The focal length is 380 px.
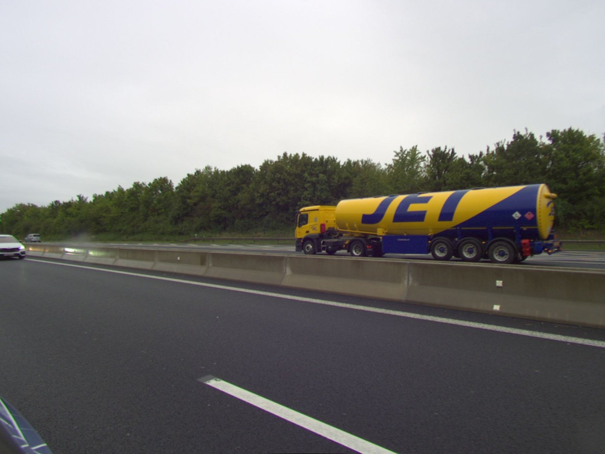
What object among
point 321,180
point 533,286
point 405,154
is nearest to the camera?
point 533,286

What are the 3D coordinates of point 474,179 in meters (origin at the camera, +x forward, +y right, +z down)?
(41.86, 19.25, -5.10)

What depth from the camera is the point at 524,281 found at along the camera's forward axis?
628cm

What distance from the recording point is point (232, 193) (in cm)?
6088

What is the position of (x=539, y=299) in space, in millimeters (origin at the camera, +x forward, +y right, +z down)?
(6074, 3842, 1137)

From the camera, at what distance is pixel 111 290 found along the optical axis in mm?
9872

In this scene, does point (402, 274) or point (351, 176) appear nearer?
point (402, 274)

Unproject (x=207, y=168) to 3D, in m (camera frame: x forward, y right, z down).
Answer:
(68.81, -17.31, -10.25)

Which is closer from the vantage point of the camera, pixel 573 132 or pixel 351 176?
pixel 573 132

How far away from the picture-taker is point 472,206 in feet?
54.6

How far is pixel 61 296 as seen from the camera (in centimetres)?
908

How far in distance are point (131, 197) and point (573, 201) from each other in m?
81.2

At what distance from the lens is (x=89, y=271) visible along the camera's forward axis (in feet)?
49.5

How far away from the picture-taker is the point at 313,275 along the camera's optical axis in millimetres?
9354

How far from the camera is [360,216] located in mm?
22913

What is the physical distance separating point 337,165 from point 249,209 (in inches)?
592

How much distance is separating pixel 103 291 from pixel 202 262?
3.28 metres

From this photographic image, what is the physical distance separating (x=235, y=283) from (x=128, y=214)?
7583 centimetres

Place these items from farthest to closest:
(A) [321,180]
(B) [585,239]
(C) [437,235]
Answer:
1. (A) [321,180]
2. (C) [437,235]
3. (B) [585,239]

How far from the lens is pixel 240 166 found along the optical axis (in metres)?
63.2

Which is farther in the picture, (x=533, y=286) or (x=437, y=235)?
(x=437, y=235)

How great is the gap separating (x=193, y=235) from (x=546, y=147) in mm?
51361

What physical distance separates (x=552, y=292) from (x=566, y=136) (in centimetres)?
3996
